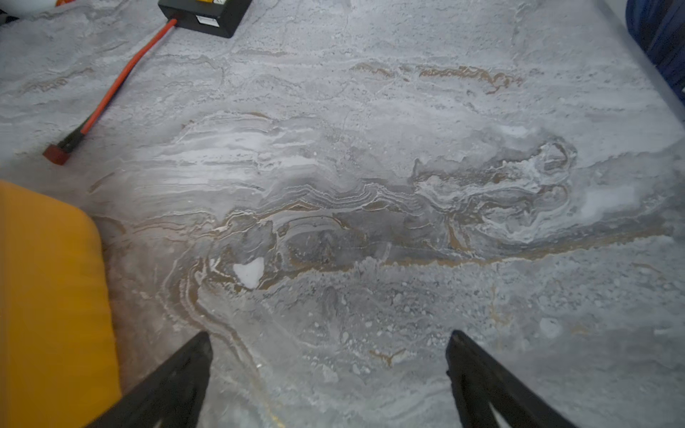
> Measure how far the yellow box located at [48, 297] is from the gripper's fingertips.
6.1 in
